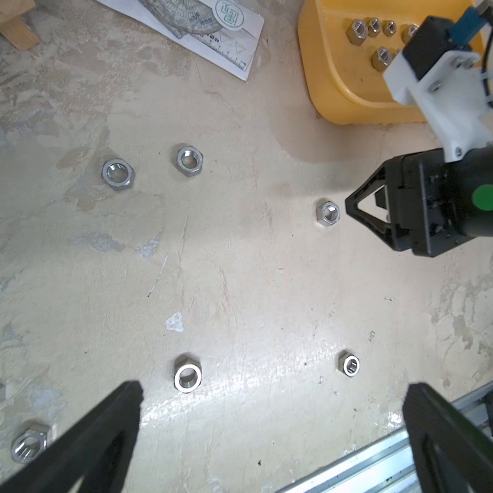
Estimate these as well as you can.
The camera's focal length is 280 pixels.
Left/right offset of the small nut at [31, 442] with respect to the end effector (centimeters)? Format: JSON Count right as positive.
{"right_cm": -18.8}

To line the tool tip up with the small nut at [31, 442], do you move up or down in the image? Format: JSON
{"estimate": "down"}

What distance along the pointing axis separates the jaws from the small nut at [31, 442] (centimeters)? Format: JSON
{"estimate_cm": 6.0}

